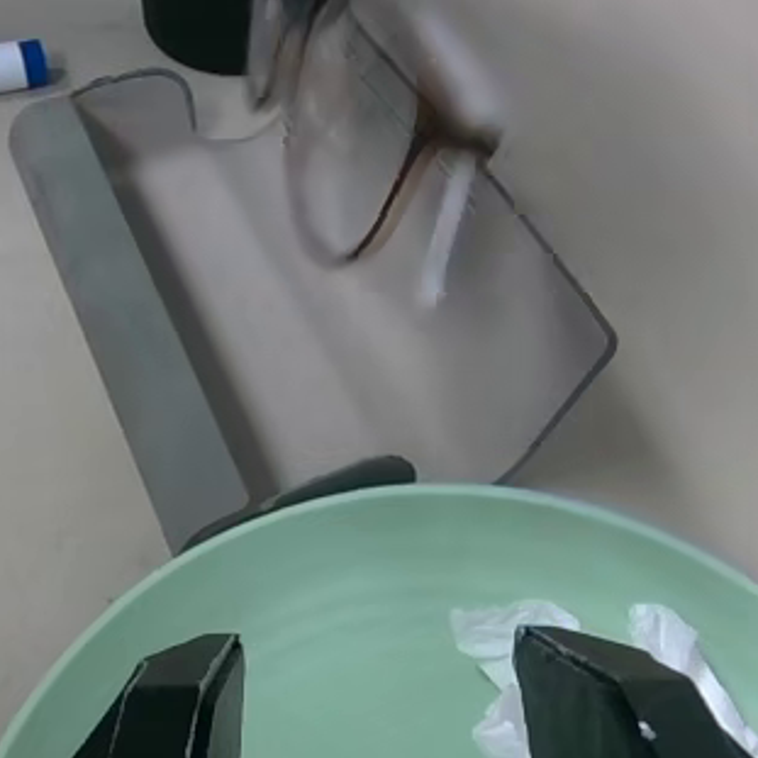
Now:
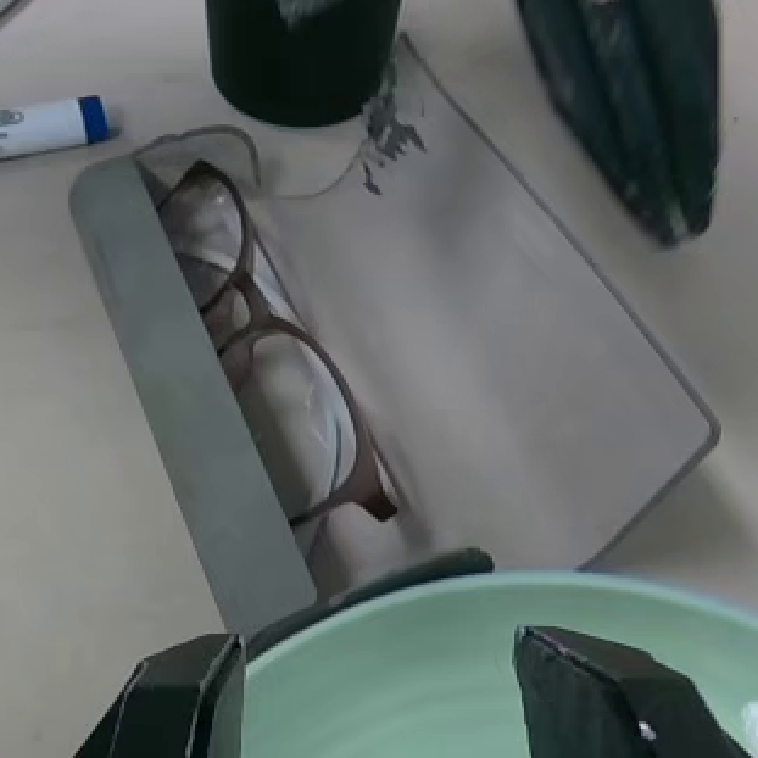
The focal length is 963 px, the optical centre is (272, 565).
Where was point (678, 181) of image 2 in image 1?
moved
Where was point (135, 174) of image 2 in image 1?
[73, 114]
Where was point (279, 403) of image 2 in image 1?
[209, 332]
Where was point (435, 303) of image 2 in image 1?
[360, 238]
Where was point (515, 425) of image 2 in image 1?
[432, 351]
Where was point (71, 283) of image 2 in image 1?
[11, 219]
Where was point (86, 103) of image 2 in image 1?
[26, 47]
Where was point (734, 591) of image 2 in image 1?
[635, 504]
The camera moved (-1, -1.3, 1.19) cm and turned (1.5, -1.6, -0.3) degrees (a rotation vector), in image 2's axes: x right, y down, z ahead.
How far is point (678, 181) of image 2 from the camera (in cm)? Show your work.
In image 1: it moved, so can't triangulate
Estimated depth ≈ 19.6 cm
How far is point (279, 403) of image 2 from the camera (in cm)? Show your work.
In image 1: (209, 332)
Lens distortion: small
Corrected for the turn = (209, 332) rotated by (-1.5, 1.6, 0.3) degrees = (237, 359)
Shift in y = 359 - 403 = -44 px
Pixels from centre = 359 - 565 = -206 px
Depth = (focal length * move down - pixels from centre * move ahead) / shift = (963 * (-1.3) - (-206) * 1.19) / (-44) = (-1251.9 - (-245.14)) / (-44) = -1006.76 / (-44) = 22.9 cm
